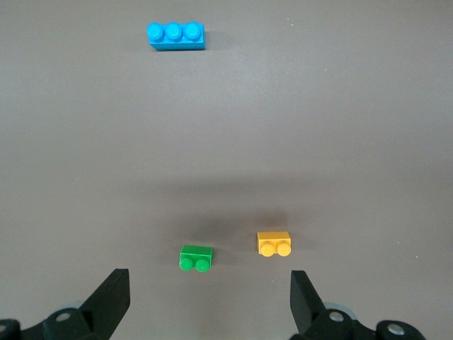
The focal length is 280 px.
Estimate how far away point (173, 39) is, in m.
0.46
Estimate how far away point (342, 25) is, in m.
0.49
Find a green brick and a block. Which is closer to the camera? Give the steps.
Green brick: pixel (194, 256), depth ≈ 53.6 cm
Block: pixel (173, 35), depth ≈ 45.5 cm
Comparison: 45.5 < 53.6
Closer: block
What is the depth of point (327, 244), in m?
0.57
